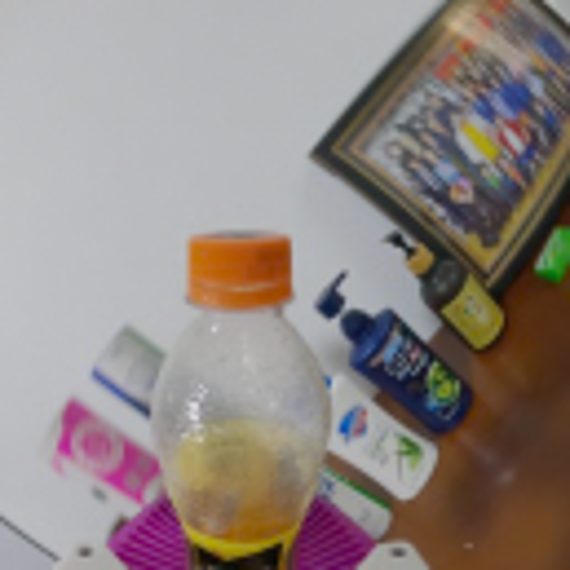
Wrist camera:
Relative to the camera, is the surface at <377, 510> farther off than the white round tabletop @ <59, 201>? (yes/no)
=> no
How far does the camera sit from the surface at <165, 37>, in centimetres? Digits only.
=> 53.4
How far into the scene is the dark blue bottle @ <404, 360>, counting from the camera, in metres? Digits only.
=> 0.413
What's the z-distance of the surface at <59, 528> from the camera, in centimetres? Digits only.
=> 79.2
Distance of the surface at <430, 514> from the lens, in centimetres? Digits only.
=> 36.5
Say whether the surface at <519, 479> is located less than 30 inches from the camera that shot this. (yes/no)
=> yes
